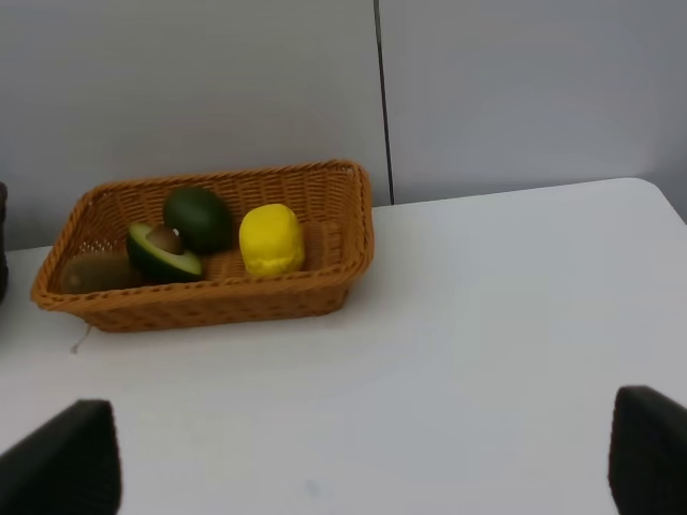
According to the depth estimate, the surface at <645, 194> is 66.9 cm from the camera.
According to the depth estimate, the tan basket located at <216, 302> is 54.8 cm from the camera.
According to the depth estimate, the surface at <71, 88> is 64.2 cm from the camera.
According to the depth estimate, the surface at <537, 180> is 71.6 cm from the camera.
